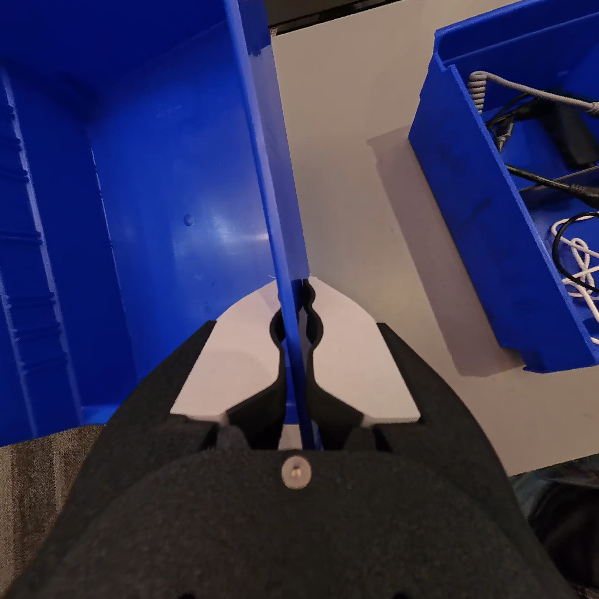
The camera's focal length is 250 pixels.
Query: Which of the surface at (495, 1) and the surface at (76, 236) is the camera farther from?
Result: The surface at (495, 1).
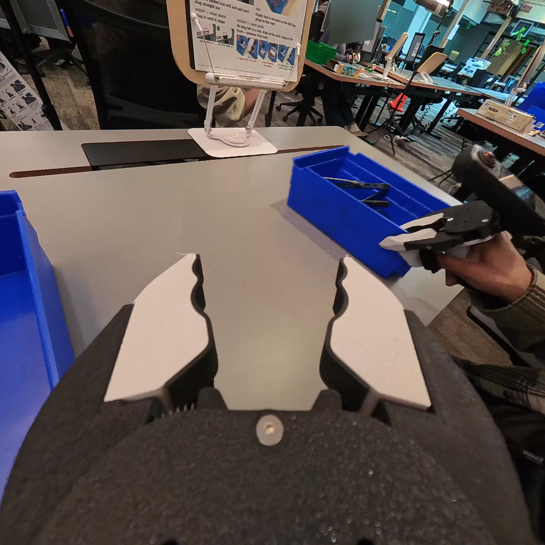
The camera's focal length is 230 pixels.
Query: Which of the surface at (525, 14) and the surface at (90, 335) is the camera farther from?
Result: The surface at (525, 14).
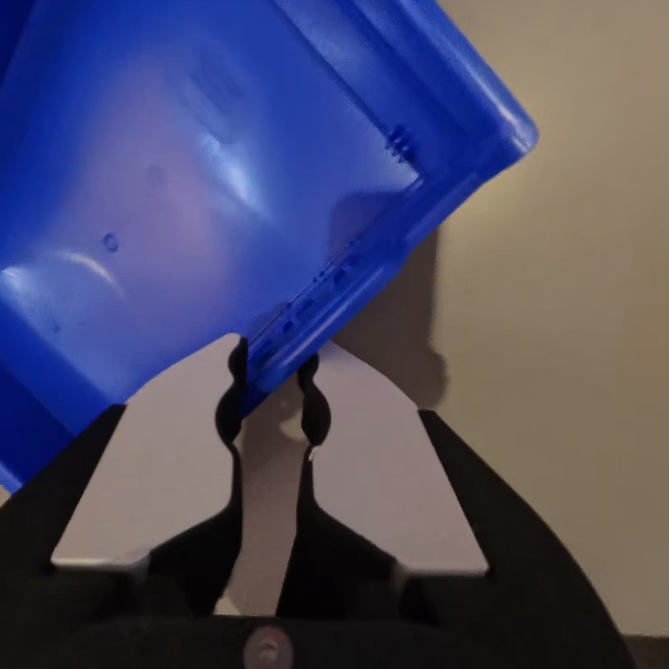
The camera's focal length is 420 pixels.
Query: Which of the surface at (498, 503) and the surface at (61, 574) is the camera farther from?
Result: The surface at (498, 503).
